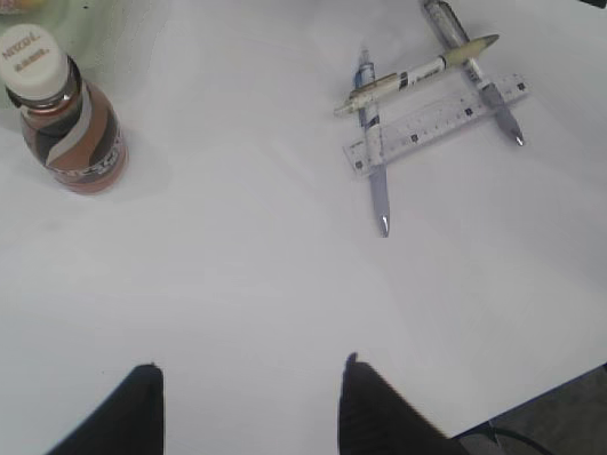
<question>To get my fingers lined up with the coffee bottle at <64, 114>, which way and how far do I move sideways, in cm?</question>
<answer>left by 9.7</answer>
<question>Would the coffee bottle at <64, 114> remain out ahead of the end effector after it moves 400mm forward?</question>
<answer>no</answer>
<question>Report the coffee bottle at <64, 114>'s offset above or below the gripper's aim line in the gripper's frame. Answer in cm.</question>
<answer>up by 3.5</answer>
